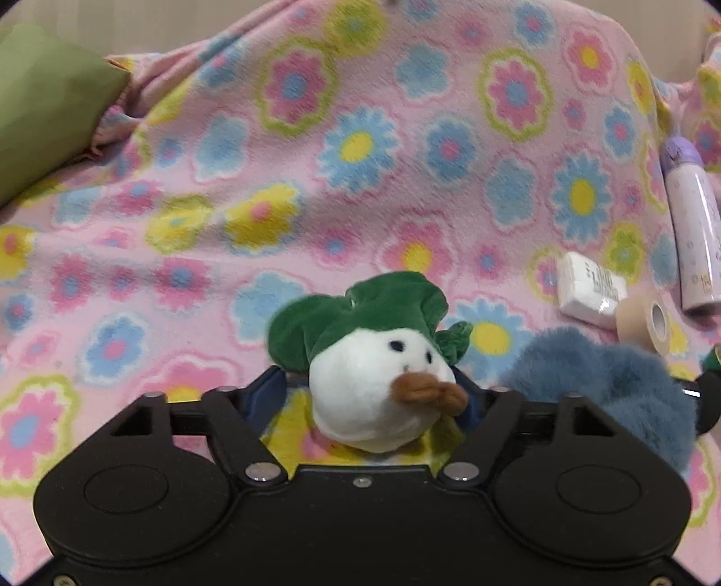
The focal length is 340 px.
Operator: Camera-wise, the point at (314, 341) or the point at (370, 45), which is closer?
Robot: The point at (314, 341)
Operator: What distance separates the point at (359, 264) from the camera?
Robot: 9.2 in
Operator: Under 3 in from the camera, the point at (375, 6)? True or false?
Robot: False
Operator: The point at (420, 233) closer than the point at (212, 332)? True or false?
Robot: False
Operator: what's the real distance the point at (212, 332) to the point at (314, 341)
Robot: 3.5 in
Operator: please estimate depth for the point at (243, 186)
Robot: 9.3 in
